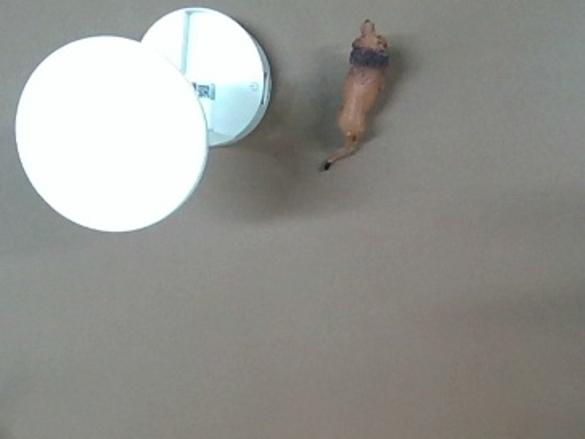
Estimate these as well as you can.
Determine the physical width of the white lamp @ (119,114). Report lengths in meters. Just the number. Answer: 0.107
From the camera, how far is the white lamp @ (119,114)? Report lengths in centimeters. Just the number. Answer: 37.9
